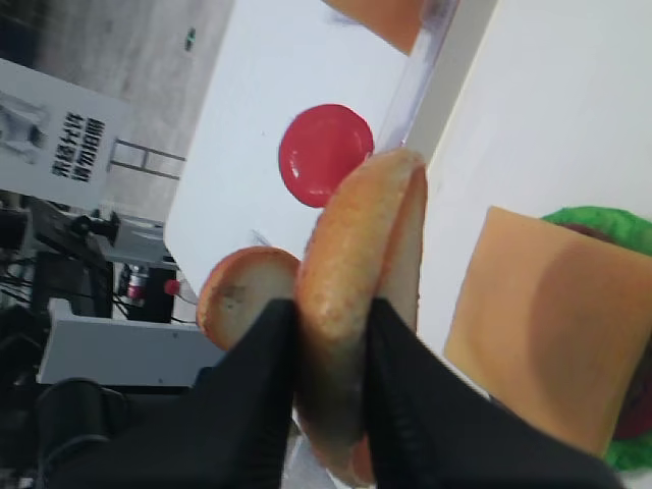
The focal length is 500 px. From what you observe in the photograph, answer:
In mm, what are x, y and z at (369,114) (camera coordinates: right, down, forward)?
(34, -97, 423)

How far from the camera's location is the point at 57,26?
6664 millimetres

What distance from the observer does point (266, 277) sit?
1.317ft

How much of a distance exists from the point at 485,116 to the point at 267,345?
0.28 meters

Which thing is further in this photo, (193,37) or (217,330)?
(193,37)

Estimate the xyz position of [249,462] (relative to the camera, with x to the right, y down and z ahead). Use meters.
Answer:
(-0.009, 0.027, 0.058)

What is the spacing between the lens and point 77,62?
22.115ft

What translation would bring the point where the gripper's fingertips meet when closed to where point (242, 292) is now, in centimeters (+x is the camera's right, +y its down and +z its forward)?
(-6.8, 2.5, 27.1)

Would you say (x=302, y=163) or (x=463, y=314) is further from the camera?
(x=302, y=163)

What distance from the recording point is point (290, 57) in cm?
55.3

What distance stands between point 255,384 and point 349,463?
0.149 ft

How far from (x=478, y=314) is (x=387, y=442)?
0.587ft

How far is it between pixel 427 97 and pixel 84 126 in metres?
2.78

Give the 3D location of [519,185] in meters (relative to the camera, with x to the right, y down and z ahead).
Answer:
(0.114, -0.026, 0.299)

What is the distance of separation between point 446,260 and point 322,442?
237 mm

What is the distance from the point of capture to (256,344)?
93mm

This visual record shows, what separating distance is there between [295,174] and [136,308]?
1920mm

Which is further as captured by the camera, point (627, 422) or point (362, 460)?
point (627, 422)

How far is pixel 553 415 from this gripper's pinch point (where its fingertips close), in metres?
0.14

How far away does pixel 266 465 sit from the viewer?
0.230 ft

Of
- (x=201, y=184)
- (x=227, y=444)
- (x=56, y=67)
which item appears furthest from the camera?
(x=56, y=67)

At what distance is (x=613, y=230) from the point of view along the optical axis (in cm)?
22.8

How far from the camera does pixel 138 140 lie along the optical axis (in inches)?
189.14

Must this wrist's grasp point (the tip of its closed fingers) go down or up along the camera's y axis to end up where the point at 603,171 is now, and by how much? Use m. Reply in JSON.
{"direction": "up", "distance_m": 0.055}

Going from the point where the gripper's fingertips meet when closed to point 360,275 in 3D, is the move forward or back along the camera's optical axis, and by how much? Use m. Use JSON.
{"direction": "back", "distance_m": 0.019}

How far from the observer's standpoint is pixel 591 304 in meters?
0.20

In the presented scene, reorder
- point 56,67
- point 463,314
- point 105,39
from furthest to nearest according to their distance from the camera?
point 56,67 > point 105,39 > point 463,314
